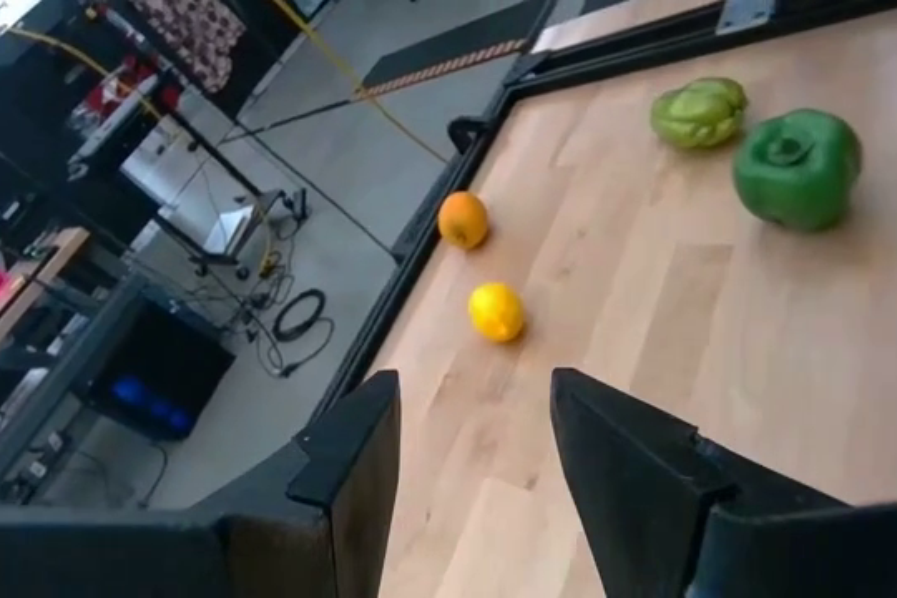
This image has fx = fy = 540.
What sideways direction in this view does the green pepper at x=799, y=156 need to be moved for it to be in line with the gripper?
Left
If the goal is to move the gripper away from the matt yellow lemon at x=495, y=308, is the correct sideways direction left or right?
Left
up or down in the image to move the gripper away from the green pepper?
Down
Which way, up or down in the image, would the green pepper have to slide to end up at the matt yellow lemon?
Down
